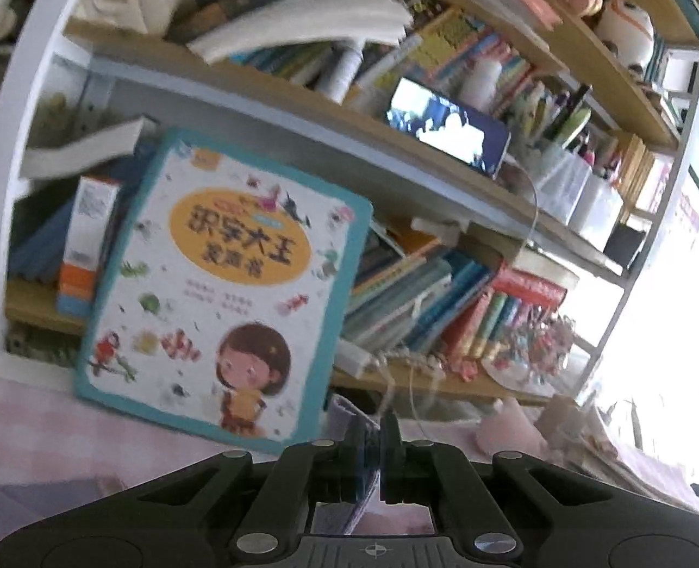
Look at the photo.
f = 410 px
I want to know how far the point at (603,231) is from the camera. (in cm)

53.3

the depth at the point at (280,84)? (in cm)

34.1

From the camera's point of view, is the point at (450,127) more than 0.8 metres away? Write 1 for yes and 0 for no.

0

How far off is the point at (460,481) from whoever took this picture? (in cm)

7.5

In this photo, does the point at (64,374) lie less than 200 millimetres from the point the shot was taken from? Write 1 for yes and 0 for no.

0

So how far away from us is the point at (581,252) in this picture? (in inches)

23.3

